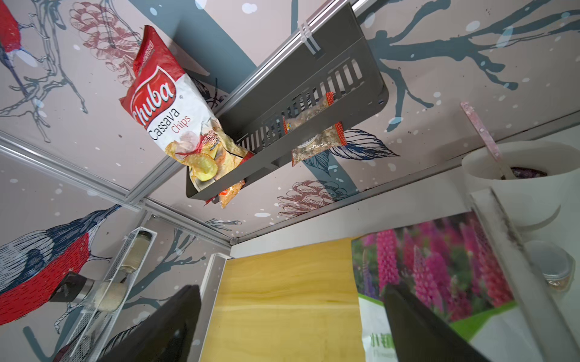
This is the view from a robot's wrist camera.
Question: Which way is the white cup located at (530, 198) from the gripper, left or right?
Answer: Right.

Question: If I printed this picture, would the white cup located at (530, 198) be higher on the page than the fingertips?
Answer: Yes.

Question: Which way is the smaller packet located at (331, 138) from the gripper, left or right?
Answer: Right.

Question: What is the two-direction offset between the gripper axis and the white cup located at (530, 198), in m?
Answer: Right: 0.331 m, then down: 0.061 m.

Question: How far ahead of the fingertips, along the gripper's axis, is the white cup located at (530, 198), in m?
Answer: 0.182 m.

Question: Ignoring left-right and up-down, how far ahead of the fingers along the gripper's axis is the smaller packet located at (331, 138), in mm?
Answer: 211 mm.

